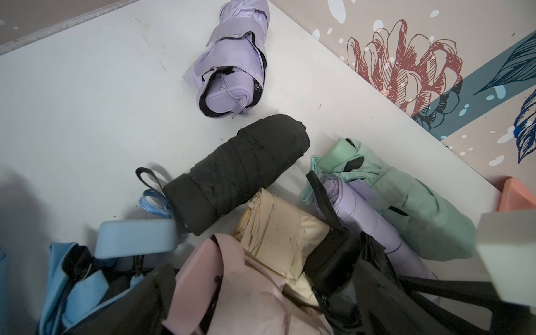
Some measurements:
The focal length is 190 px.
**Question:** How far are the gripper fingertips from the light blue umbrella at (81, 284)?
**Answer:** about 112 mm

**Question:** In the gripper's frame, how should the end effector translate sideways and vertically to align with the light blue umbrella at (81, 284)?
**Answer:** left: 109 mm, down: 22 mm

